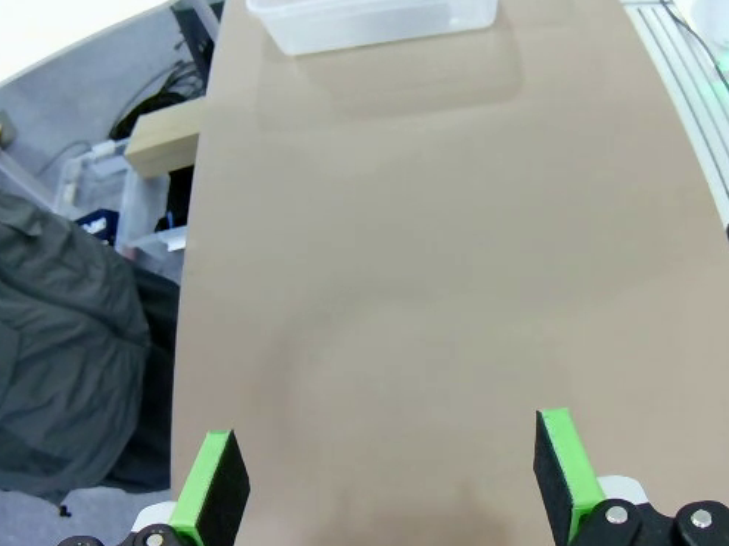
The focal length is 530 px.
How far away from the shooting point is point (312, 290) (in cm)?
54.4

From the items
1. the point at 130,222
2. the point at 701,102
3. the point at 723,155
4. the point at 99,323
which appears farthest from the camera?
the point at 130,222

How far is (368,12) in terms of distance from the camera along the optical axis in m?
0.61

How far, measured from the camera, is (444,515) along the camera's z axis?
431mm

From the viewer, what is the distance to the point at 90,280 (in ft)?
1.95

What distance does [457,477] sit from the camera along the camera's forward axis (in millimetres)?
443

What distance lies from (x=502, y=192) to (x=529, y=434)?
0.25 metres

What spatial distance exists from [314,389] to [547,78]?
17.70 inches

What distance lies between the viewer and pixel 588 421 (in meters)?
0.44

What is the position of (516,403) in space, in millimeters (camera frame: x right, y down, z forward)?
(136, 118, 458)

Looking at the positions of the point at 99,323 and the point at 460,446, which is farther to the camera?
the point at 99,323

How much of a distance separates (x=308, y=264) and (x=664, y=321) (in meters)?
0.36

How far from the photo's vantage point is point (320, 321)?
0.53 metres

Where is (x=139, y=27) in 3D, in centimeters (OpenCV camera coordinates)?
(-117.3, -127.5, 240.9)

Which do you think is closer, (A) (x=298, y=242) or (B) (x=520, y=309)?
(B) (x=520, y=309)

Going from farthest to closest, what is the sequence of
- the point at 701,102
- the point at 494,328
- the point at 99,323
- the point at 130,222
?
the point at 130,222
the point at 701,102
the point at 99,323
the point at 494,328

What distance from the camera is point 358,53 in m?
0.67

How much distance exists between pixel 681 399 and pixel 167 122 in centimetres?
166.1

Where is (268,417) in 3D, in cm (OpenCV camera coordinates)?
(-9.3, 13.9, 49.9)

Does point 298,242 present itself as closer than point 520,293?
No

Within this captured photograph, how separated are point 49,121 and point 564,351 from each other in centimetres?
267.7

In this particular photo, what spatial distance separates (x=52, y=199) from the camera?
187.8cm

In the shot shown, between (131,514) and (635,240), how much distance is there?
5.099ft
